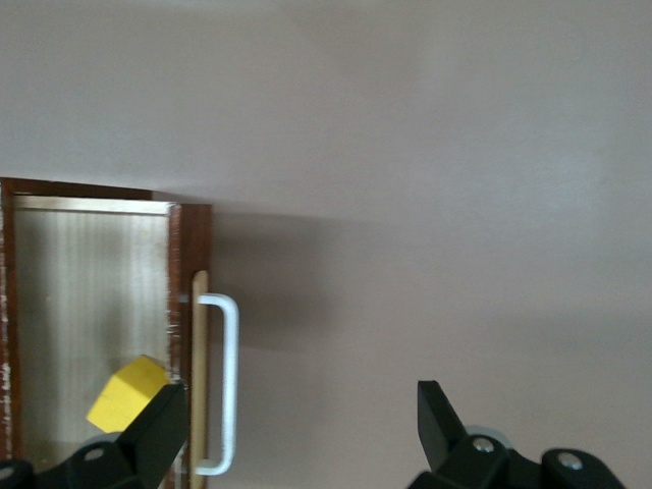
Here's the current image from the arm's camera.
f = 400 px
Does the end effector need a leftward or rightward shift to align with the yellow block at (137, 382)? Left.
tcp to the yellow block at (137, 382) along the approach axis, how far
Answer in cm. 17.0 centimeters.
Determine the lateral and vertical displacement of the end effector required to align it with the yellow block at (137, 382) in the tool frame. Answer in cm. Left by 15.4 centimeters / down by 7.9 centimeters.
